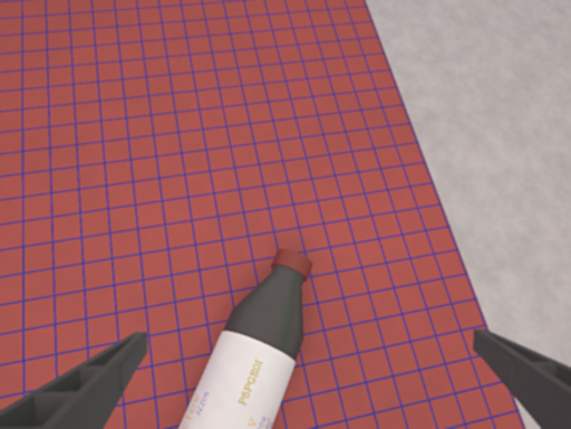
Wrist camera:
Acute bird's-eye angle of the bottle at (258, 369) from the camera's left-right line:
68 degrees
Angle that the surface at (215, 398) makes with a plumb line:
63 degrees
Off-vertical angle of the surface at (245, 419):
69 degrees
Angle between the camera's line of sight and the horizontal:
66 degrees
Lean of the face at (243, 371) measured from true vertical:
84 degrees
